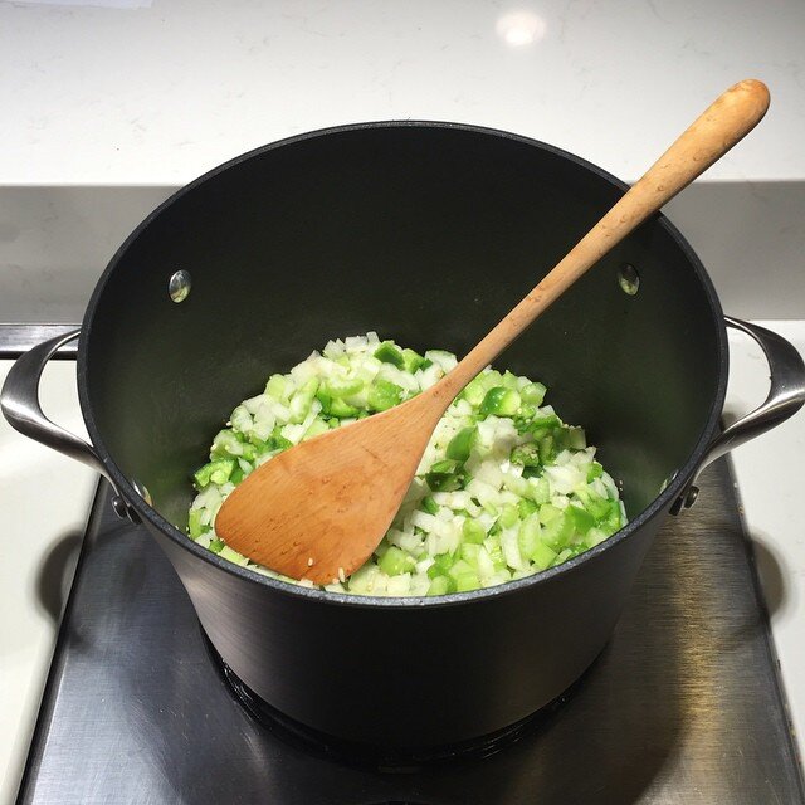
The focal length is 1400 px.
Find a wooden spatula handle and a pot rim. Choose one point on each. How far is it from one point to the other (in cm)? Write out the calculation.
Wooden spatula handle: at (627, 218), depth ≈ 56.0 cm
Pot rim: at (449, 598), depth ≈ 48.5 cm
Gap across the image ≈ 15.9 cm
Depth gap = 56.0 - 48.5 = 7.5 cm
Distance = sqrt(gap across the image^2 + depth gap^2) = sqrt(15.9^2 + 7.5^2) = 17.6 cm
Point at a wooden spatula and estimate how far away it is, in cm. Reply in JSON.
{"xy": [389, 447], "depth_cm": 60.9}
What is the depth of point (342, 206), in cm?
65.6
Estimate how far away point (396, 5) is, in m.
0.79
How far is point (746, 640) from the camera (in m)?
0.65
